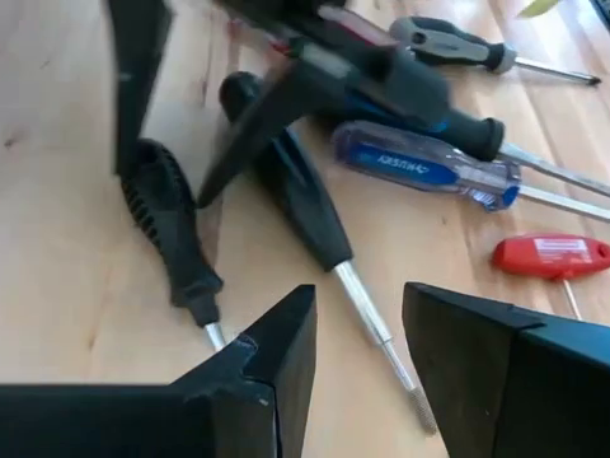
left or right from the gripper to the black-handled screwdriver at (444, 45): Right
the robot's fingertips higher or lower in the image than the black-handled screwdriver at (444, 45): Lower
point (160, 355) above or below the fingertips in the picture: Below
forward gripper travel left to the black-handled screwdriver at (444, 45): 9.1 in
